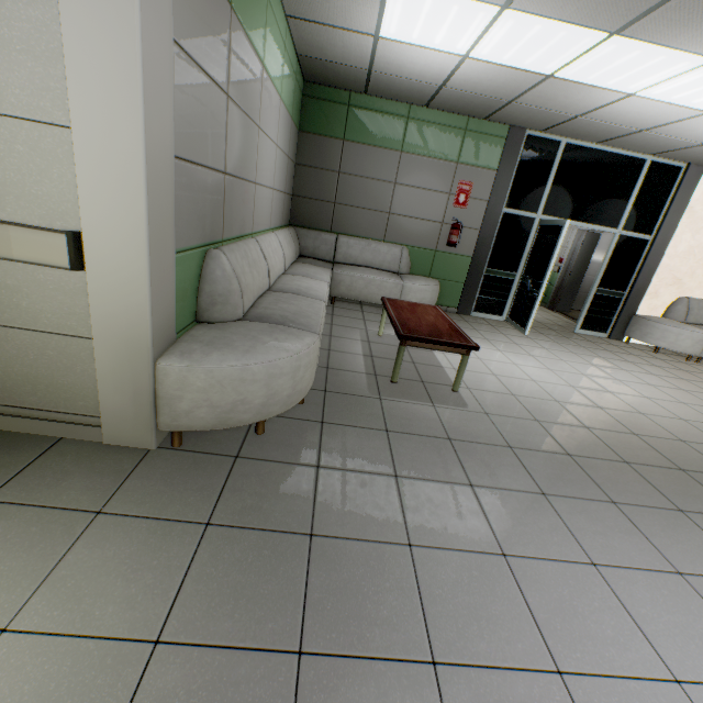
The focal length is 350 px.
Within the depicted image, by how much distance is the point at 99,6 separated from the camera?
1.34 metres

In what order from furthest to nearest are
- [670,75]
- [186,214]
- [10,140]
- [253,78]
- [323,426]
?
[670,75] > [253,78] > [323,426] > [186,214] > [10,140]

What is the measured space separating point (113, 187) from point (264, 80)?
8.40ft

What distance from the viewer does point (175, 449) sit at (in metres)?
2.12

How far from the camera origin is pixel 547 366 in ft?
16.0

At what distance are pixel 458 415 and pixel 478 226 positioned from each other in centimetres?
465

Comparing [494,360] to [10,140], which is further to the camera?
[494,360]

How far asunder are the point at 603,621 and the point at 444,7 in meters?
4.51

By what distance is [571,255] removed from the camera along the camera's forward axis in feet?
29.7

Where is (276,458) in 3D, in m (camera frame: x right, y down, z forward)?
(-0.47, 0.67, 2.20)

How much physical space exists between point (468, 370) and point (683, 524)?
2.25 m

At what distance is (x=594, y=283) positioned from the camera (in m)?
6.95

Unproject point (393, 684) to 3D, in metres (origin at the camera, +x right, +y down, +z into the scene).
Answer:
(0.15, 1.17, 1.23)

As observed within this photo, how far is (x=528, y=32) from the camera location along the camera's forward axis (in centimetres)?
323

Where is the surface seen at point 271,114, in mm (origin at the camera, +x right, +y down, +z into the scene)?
(-871, -2589, 3844)

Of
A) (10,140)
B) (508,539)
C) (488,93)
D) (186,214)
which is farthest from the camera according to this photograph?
(488,93)

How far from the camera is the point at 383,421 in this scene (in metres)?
2.82

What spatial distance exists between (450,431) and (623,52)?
3.86 metres

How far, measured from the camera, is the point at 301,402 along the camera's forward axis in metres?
2.85

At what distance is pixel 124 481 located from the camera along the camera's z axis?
1.84 m

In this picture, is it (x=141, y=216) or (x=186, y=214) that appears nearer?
(x=141, y=216)

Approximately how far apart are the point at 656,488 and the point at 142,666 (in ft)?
10.8

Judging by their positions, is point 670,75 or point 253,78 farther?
point 670,75
